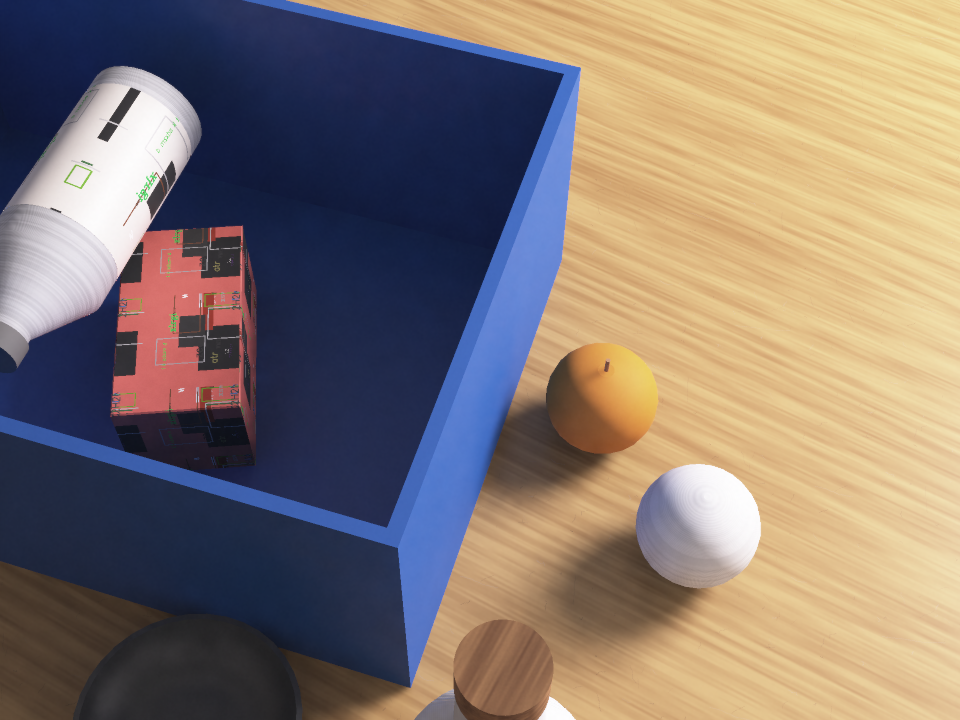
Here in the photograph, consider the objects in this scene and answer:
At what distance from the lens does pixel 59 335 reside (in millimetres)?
824

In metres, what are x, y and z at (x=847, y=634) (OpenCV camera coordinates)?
(0.200, 0.149, 0.724)

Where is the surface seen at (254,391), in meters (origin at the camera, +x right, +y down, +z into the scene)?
(-0.134, 0.019, 0.793)

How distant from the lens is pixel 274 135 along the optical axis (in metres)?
0.838

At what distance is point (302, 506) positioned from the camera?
1.883 feet

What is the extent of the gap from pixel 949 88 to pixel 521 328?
407mm

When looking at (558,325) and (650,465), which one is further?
(558,325)

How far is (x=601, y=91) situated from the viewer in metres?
0.949

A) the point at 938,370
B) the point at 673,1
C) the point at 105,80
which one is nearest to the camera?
the point at 105,80

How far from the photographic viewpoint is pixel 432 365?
0.815 m

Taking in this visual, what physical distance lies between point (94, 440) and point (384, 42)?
0.286 metres

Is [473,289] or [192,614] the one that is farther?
[473,289]

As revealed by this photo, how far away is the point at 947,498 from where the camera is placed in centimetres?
77.1

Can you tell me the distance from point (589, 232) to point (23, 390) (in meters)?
0.369

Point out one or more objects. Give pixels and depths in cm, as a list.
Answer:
- box (187, 350): 73.9 cm

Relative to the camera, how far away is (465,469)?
0.693m

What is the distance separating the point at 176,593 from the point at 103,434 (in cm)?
13.4

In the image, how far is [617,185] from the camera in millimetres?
900
